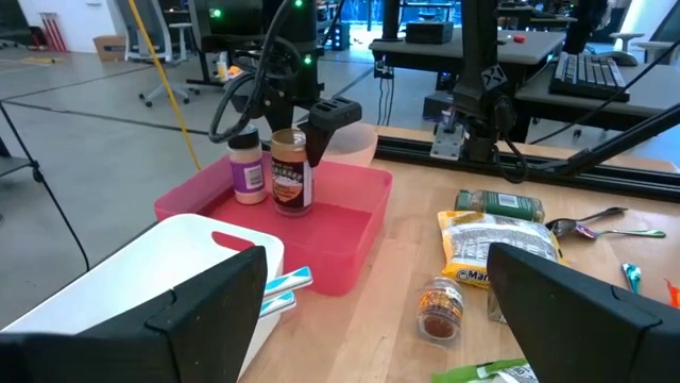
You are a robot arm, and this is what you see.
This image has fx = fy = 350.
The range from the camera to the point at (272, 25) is 33.5 cm.
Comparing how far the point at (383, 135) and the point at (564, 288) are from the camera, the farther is the point at (383, 135).
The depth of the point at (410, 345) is 31.8 cm.
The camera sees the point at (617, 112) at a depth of 71.9 cm.
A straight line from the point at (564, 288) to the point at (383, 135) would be 65.7 cm long.
